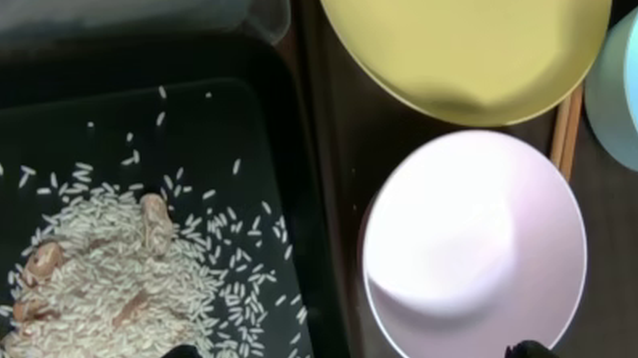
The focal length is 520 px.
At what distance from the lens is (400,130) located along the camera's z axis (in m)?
0.286

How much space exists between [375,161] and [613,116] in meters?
0.139

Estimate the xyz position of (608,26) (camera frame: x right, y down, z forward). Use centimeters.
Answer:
(16.9, -8.9, 29.4)

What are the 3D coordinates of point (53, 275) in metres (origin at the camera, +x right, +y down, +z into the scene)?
(-0.115, 0.042, 0.234)

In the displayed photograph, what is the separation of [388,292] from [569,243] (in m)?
0.098

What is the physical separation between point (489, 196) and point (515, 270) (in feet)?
0.146

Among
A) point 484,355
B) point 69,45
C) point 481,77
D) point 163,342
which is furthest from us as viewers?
point 481,77

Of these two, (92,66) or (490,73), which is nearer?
(92,66)

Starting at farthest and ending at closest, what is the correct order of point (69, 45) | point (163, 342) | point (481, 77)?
point (481, 77), point (163, 342), point (69, 45)

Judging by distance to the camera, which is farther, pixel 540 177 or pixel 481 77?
pixel 481 77

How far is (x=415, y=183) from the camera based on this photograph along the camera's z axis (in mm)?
270

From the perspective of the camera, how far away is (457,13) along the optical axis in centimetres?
29.6

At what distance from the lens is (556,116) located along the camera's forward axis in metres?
0.309

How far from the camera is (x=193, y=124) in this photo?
26.0 centimetres

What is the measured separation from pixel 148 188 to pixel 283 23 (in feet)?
0.345

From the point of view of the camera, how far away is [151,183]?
0.831 ft

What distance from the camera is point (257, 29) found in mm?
264

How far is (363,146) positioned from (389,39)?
0.199ft

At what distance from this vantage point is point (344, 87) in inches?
10.98

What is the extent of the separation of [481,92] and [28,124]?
233mm

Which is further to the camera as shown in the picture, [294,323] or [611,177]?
[611,177]

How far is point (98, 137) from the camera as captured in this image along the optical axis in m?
0.249

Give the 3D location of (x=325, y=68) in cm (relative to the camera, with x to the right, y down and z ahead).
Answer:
(0.4, -5.8, 27.7)
